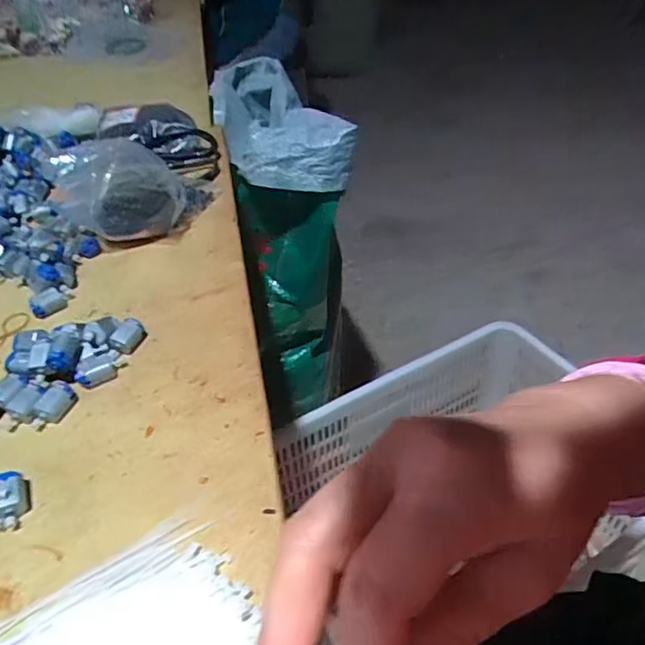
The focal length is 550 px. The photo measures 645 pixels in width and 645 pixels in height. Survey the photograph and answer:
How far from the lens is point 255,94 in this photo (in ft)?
3.225

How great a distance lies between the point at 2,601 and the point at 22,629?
2.6 centimetres

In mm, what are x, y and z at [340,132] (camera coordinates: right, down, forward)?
(21, -227, 663)

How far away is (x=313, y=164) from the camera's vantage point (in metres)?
0.670

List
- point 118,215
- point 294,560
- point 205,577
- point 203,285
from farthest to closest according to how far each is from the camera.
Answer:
point 118,215 > point 203,285 > point 205,577 > point 294,560

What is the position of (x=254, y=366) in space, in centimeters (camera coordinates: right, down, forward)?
(-5.1, 3.3, 41.5)

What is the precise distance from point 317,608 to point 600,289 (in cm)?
183.4

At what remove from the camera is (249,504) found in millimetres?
336

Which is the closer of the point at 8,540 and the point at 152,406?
the point at 8,540

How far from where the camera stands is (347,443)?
0.986 m

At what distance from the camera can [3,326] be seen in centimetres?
48.0

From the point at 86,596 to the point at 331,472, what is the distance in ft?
2.342

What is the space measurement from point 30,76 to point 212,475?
1.141 metres

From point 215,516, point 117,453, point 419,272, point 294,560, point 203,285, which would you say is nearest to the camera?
point 294,560

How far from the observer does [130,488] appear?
35.4cm

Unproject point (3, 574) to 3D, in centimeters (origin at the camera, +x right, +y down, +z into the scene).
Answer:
(-18.4, 14.5, 31.9)

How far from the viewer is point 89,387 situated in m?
0.418

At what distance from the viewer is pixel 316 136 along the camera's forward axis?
0.666m

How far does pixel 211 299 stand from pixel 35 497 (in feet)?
0.662

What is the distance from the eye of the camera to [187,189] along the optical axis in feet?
1.883

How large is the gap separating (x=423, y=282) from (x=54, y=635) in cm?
141.2

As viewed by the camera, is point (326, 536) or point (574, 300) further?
point (574, 300)

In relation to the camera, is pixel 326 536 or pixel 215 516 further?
pixel 215 516
